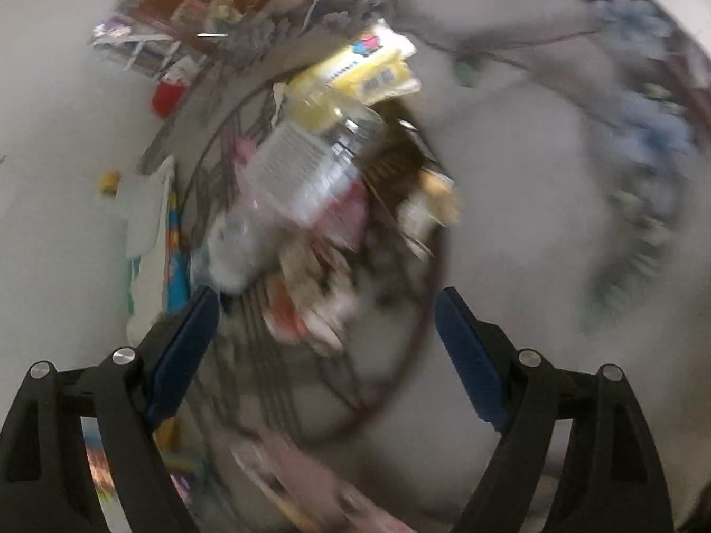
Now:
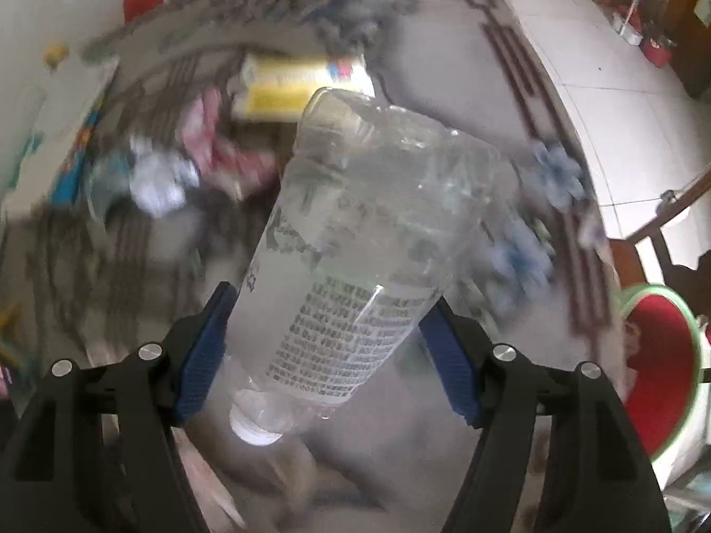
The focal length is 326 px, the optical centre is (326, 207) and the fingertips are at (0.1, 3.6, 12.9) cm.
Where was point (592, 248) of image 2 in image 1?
out of view
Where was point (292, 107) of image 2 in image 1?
[344, 106]
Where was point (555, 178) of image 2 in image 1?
[636, 28]
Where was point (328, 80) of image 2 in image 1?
[361, 60]
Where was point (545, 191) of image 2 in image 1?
[636, 46]
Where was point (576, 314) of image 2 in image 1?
out of view
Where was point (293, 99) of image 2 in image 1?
[342, 95]
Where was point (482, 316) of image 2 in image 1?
[648, 226]
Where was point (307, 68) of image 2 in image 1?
[336, 62]
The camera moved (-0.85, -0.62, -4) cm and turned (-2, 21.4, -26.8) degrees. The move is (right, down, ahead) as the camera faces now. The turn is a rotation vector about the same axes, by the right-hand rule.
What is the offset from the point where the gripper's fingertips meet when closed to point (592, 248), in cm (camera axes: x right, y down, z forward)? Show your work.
Same point in image 1: out of view, so can't triangulate
Depth by eye ≈ 19.9 cm
Right of the camera ≈ 21.8 cm
Down from the camera ≈ 3.4 cm
From the fingertips = (right, down, depth) - fingertips = (21.8, 3.4, 19.9) - (0.1, 3.6, 12.9) = (21.7, -0.2, 7.0) cm
Would the fingertips close on that exact spot? no
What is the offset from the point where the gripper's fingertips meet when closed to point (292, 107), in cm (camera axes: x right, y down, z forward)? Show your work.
Same point in image 1: (344, 106)
Lens distortion: small
With the camera's turn undone = (344, 106) rotated by (2, -21.4, 26.8) degrees = (272, 82)
Shift in y = 82 - 107 = -25 px
Pixels from centre = 82 - 207 = -125 px
Depth = (focal length × move down - pixels from centre × move ahead) / shift = (326 × (-0.62) - (-125) × (-4)) / (-25) = (-202.12 - 500) / (-25) = -702.12 / (-25) = 28.1 cm
Right of the camera ≈ -3.0 cm
Down from the camera ≈ -9.0 cm
From the fingertips = (right, down, depth) - fingertips = (-3.0, -9.0, 28.1) - (0.1, 3.6, 12.9) = (-3.1, -12.6, 15.2) cm
Would the fingertips close on that exact spot? no
